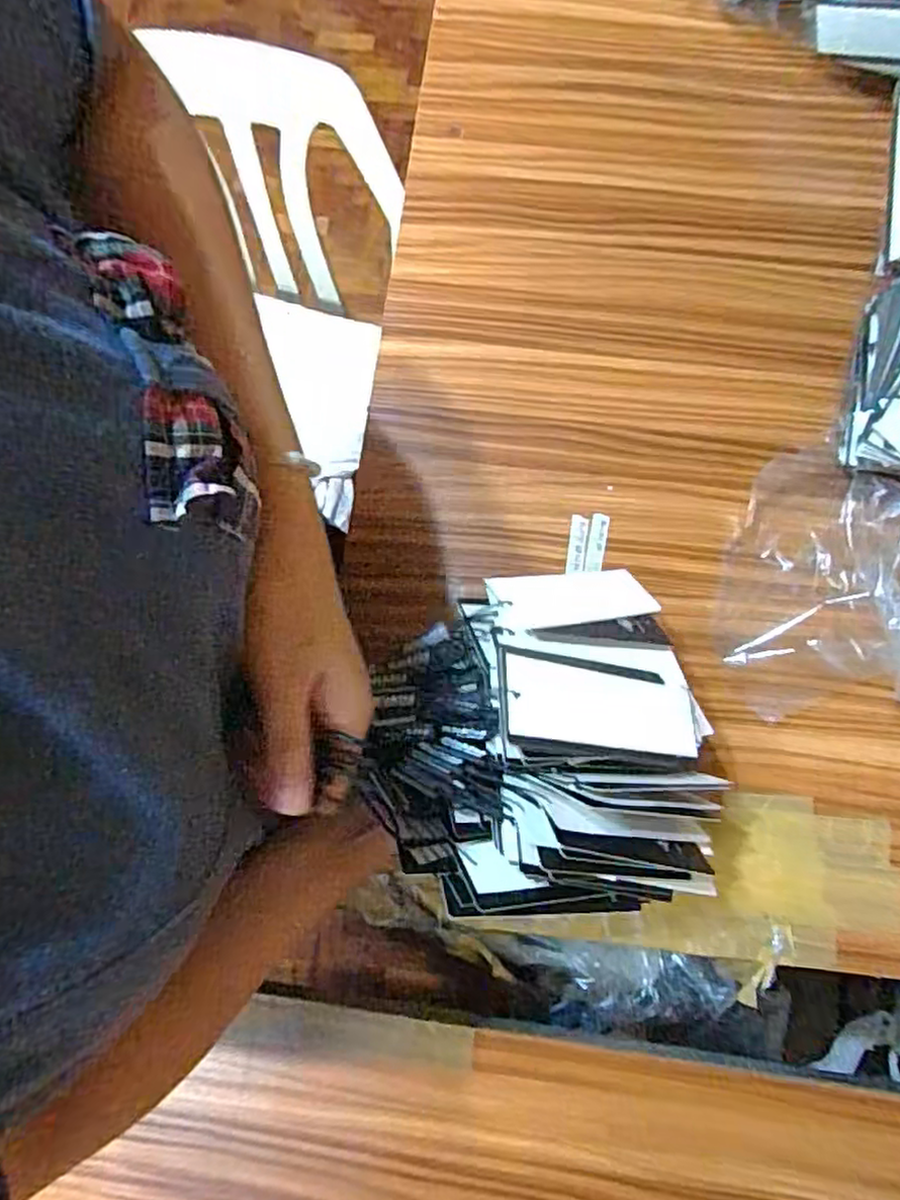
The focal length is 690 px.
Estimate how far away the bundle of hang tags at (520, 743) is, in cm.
36.8
